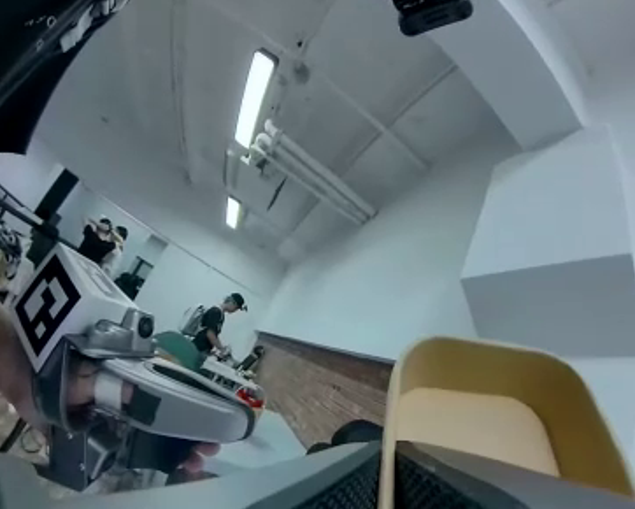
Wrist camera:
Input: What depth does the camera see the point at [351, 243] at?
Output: 101.8 in.
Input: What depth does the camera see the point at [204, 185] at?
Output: 210.8 in.
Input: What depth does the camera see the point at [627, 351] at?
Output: 9.8 in.
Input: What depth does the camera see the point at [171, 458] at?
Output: 5.7 in.
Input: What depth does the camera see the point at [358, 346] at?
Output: 50.7 in.
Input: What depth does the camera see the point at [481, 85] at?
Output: 25.3 in.
